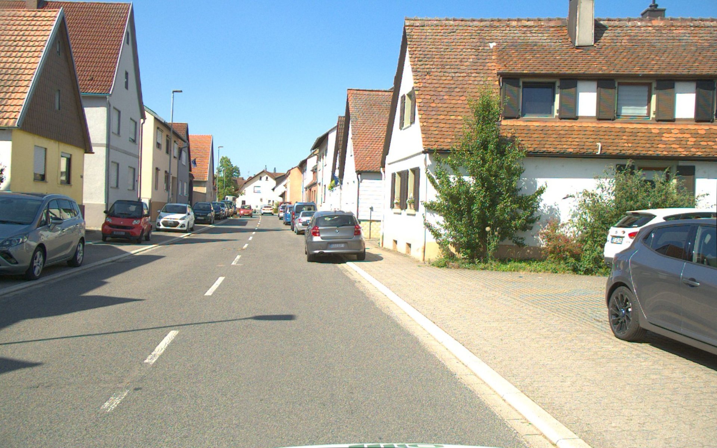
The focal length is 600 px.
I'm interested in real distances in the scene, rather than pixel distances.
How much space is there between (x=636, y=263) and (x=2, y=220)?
1110 cm

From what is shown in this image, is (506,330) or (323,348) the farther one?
(506,330)

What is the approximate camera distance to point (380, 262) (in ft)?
54.1

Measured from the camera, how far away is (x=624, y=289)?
23.8 feet

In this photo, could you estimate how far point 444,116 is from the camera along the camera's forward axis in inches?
718

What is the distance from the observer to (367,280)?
1256cm

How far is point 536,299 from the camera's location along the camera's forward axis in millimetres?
9890

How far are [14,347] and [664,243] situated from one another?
716cm

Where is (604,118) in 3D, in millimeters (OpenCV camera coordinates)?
(7074, -2870, 17749)

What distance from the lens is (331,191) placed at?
161 ft

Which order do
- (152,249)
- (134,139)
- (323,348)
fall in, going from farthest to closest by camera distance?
(134,139) > (152,249) > (323,348)

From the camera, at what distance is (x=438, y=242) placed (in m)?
17.6

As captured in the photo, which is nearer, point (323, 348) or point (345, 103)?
point (323, 348)

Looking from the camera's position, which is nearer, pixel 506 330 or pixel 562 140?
pixel 506 330

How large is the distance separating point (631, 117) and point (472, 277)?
829 centimetres

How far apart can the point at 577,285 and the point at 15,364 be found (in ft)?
32.6

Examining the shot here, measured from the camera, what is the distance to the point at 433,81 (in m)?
19.0

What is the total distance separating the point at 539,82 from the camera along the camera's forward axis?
59.9 feet

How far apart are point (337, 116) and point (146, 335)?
35899 millimetres

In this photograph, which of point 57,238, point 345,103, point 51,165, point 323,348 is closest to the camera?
point 323,348

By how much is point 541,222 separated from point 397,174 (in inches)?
258

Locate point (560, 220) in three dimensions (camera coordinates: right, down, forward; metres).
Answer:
(5.32, -0.01, 16.37)

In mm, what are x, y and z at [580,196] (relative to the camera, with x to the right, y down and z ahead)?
(6063, -643, 16932)
